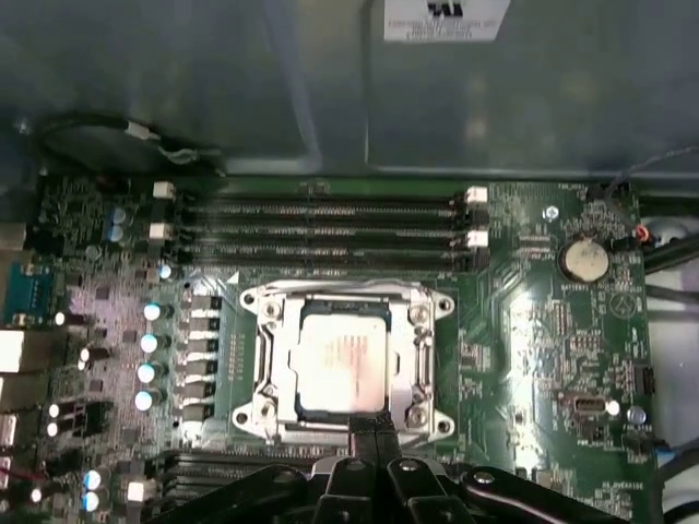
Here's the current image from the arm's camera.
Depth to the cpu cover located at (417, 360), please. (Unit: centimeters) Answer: 19.8 cm.
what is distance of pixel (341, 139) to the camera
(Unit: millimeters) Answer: 181 mm.
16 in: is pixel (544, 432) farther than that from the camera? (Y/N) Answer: N.
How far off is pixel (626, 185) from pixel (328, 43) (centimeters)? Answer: 16.2 cm.
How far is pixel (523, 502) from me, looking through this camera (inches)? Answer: 3.9 in.
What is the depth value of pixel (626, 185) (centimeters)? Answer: 20.3 cm.
